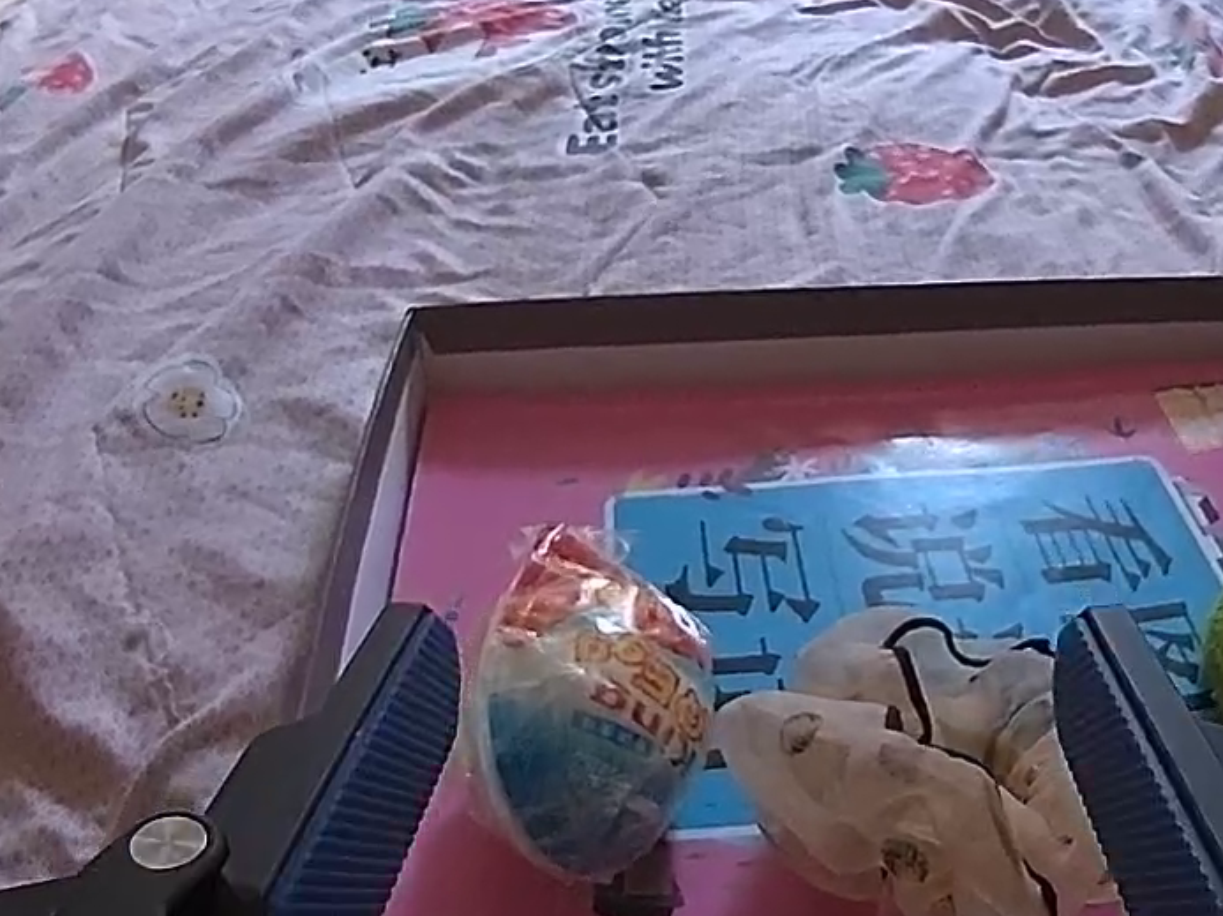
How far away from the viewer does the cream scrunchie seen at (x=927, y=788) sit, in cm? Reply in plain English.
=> The camera sees the cream scrunchie seen at (x=927, y=788) at a depth of 14.9 centimetres.
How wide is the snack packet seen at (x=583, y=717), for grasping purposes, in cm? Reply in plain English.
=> The physical width of the snack packet seen at (x=583, y=717) comes out to 4.6 centimetres.
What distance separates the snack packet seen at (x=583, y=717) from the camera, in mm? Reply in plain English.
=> The range from the camera to the snack packet seen at (x=583, y=717) is 187 millimetres.
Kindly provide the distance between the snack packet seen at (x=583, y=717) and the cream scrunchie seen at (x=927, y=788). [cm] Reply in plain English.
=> A straight line from the snack packet seen at (x=583, y=717) to the cream scrunchie seen at (x=927, y=788) would be 6.8 centimetres long.
